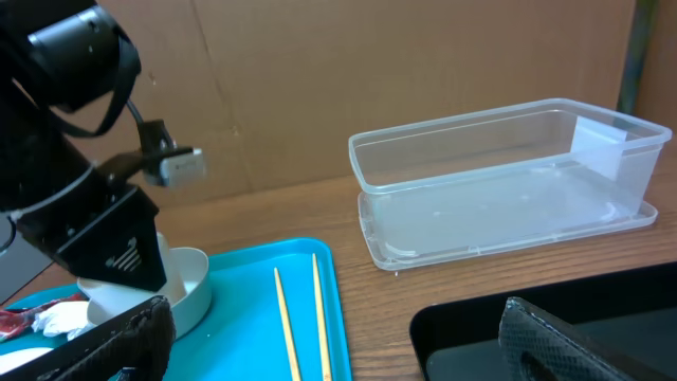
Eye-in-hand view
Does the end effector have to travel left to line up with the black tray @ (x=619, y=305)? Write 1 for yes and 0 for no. 0
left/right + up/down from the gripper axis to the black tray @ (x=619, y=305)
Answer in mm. right 229 mm, down 129 mm
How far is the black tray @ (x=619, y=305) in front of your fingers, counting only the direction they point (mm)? 141 mm
